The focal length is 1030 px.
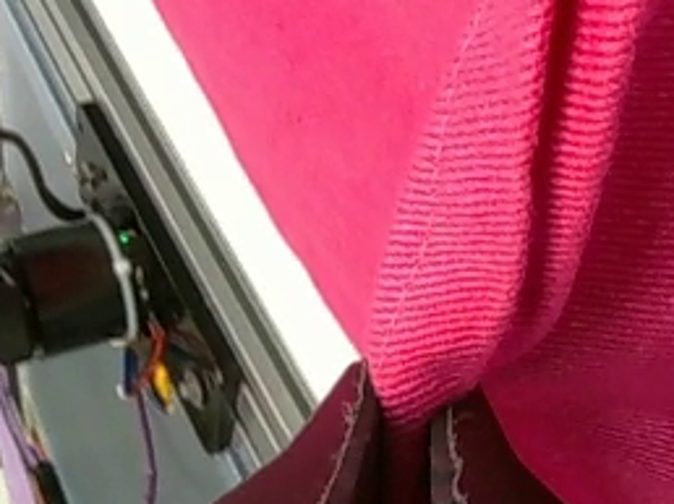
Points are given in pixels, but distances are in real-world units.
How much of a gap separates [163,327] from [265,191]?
0.226m

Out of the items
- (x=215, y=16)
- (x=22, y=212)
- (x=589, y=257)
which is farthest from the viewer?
(x=22, y=212)

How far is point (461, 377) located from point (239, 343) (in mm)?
322

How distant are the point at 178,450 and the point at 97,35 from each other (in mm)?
226

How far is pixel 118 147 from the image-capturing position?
54.0 cm

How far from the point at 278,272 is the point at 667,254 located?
25.9 centimetres

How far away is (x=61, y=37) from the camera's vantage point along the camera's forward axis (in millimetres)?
599

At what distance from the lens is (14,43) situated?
70.7 centimetres

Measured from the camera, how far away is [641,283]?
0.137 meters

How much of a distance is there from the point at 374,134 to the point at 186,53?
0.107 meters

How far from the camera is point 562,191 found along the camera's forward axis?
0.119 metres

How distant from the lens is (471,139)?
119mm

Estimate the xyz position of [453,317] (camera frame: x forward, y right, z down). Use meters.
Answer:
(0.125, 0.014, 0.008)

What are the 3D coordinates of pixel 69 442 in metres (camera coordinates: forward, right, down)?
(0.900, -0.226, 0.163)

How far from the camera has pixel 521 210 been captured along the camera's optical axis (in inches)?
4.68

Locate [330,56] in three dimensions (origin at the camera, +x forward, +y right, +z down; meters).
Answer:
(0.266, -0.001, -0.050)

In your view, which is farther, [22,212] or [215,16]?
[22,212]

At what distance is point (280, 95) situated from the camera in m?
0.290

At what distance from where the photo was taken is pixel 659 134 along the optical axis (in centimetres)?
13.0

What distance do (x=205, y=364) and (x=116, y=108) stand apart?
0.489ft

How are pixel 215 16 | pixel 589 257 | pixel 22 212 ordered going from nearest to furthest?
pixel 589 257 < pixel 215 16 < pixel 22 212
